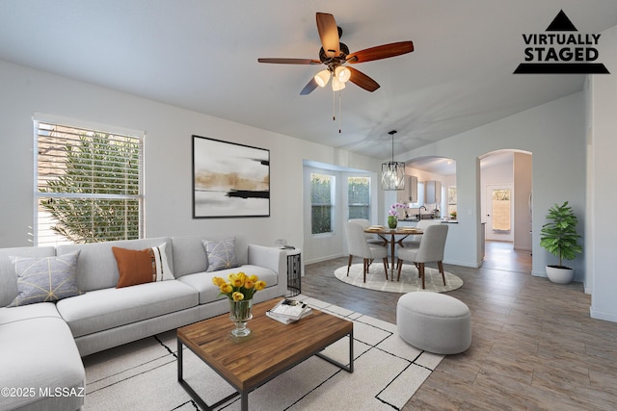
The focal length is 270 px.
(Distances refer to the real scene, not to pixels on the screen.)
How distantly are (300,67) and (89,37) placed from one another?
1.86 meters

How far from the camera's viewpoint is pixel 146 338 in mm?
2580

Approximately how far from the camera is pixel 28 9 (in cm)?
196

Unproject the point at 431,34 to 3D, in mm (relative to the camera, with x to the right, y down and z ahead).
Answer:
(1221, -1705, 2688)

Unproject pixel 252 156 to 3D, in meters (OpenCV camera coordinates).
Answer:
(-0.90, -0.78, 4.30)

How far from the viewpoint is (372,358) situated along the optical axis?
2.23m

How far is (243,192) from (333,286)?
2.06m

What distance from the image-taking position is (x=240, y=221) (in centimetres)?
418

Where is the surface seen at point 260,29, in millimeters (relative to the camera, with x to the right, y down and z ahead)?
(-416, -1540, 2361)

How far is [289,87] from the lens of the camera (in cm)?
333

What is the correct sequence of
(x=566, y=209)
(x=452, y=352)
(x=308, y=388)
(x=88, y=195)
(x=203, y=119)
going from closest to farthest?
(x=308, y=388)
(x=452, y=352)
(x=88, y=195)
(x=203, y=119)
(x=566, y=209)

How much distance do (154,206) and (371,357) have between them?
2.92m

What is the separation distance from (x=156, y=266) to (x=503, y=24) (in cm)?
428

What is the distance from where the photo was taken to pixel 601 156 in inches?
120

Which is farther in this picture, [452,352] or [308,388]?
[452,352]

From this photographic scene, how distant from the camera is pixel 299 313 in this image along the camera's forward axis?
2072 mm

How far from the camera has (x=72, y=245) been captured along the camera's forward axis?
255 cm

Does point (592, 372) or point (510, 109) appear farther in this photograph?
point (510, 109)

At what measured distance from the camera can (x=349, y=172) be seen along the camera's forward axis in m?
7.01

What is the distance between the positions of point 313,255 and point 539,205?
4439mm

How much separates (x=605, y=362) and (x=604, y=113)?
2.59 meters

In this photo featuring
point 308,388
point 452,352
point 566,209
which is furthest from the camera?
point 566,209

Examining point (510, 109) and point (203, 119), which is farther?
point (510, 109)
